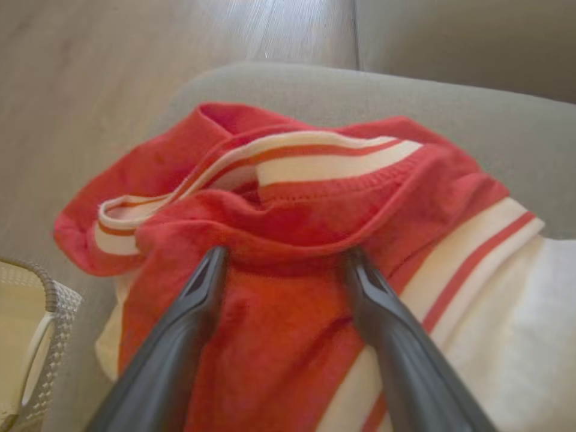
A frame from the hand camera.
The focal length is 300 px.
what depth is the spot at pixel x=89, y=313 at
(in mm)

179 mm from the camera.

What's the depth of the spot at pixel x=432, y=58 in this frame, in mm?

Roughly 431 mm from the viewpoint.

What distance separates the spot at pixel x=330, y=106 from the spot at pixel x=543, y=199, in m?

My estimate is 0.161 m.

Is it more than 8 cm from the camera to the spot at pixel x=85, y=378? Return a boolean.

true

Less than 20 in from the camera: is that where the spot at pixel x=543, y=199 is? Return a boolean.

true

